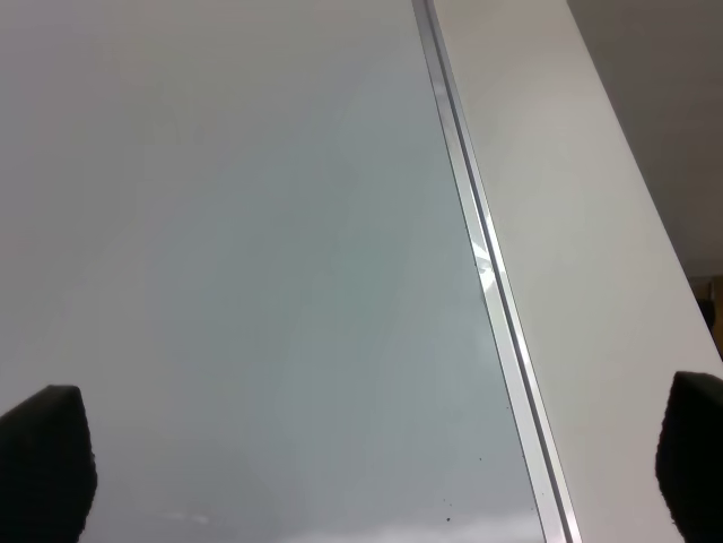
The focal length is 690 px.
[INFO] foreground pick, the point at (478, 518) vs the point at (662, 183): the point at (478, 518)
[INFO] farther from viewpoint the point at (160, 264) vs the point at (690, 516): the point at (160, 264)
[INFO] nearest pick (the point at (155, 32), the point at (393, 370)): the point at (393, 370)
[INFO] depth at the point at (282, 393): 386 millimeters
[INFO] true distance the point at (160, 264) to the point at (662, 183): 759 millimeters
